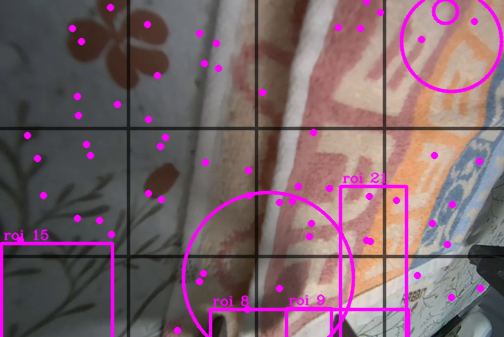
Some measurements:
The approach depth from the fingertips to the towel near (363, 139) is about 25mm.
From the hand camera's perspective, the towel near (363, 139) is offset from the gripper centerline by 63mm up.
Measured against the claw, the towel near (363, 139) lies right.
